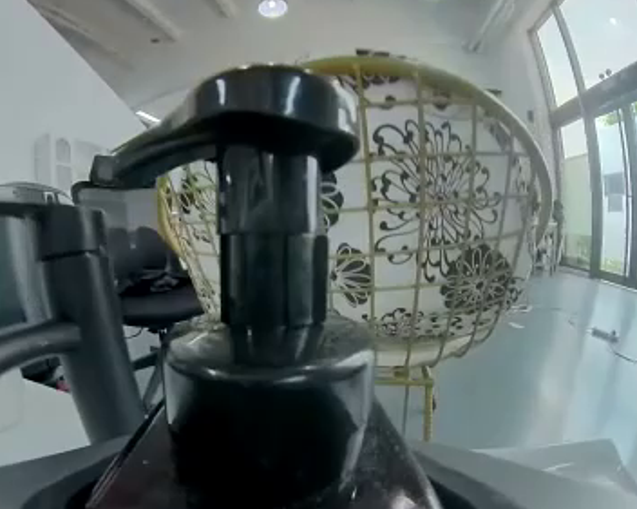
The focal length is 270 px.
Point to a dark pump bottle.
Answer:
(268, 386)

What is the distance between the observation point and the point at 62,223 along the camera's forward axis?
9.9 centimetres

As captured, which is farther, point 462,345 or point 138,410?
point 462,345

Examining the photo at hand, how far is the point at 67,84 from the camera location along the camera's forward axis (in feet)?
6.716

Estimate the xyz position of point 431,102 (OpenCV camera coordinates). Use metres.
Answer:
(0.085, -0.113, 0.193)

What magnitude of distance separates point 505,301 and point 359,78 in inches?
10.61

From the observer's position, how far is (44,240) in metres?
0.095

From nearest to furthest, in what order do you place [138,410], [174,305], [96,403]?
[96,403] → [138,410] → [174,305]

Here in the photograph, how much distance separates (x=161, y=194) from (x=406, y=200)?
0.253 meters

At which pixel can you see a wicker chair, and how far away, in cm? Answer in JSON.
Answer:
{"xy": [426, 234], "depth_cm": 23.8}

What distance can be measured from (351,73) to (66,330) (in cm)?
23.9

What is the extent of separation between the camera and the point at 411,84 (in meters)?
0.188

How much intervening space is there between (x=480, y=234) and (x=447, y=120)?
0.105 meters

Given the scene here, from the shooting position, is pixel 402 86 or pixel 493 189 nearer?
pixel 402 86

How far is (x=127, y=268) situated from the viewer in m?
0.995

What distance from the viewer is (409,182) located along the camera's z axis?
0.719 ft

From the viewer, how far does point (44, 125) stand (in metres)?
1.773

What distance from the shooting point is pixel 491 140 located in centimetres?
20.8

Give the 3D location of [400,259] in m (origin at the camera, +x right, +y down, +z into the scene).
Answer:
(0.074, 0.004, 0.247)
